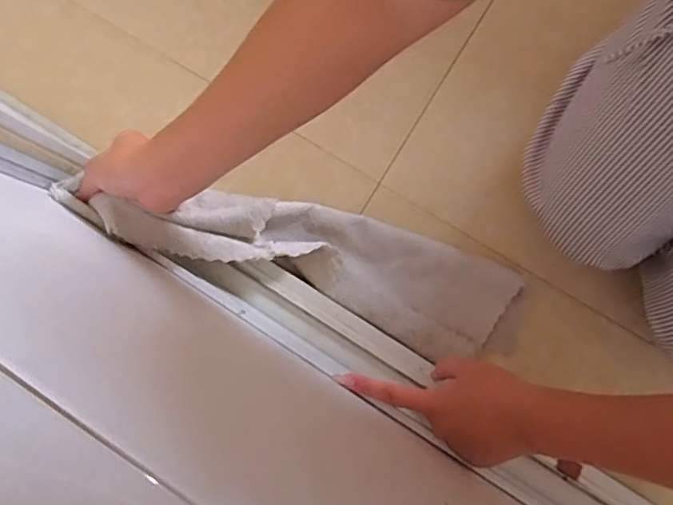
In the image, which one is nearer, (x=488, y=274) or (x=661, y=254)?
(x=661, y=254)

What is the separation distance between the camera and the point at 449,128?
0.705 meters

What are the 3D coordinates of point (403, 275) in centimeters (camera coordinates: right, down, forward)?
(7.7, 2.6, 66.3)

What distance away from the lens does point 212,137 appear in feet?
1.406

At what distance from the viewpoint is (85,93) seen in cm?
71.1

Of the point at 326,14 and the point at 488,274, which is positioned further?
the point at 488,274

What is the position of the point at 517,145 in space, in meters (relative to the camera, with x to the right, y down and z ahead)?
(0.226, -0.134, 0.717)

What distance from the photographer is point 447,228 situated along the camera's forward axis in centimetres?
68.6

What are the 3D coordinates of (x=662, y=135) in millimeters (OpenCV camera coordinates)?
(286, -103, 505)

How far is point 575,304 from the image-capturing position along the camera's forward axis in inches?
26.19

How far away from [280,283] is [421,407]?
7.64 inches

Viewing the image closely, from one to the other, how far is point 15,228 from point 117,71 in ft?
0.749

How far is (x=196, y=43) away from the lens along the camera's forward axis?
71.9 centimetres

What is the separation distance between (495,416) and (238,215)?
0.291 meters

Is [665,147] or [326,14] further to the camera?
[665,147]

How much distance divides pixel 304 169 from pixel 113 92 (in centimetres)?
25.5

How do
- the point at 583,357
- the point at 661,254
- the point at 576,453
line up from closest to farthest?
the point at 576,453 < the point at 661,254 < the point at 583,357

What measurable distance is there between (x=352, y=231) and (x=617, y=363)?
1.087 ft

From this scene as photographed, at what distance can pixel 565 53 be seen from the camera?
70.8cm

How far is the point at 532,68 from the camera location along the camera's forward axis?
709mm

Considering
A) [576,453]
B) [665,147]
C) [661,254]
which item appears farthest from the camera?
[661,254]

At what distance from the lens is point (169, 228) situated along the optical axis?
51.8 centimetres

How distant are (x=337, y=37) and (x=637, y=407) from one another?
321mm
